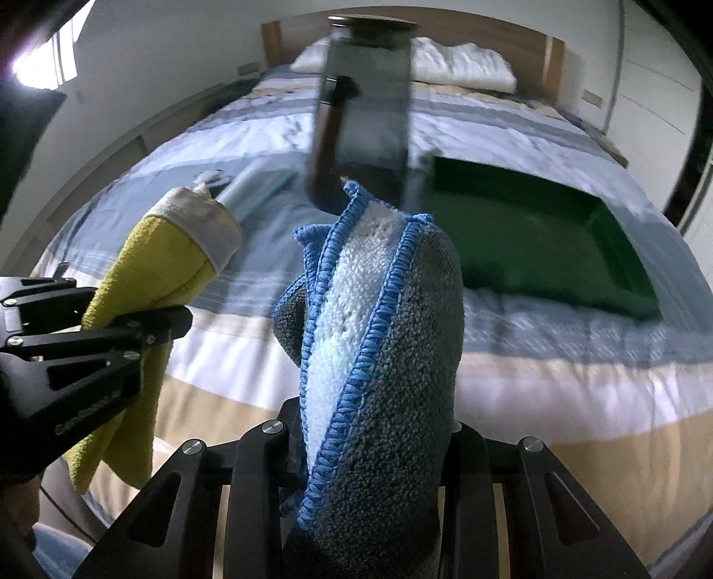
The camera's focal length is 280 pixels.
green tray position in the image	column 534, row 240
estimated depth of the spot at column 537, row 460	2 inches
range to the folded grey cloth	3 inches
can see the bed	true
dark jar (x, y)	column 366, row 103
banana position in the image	no banana visible
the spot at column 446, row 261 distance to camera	3 inches
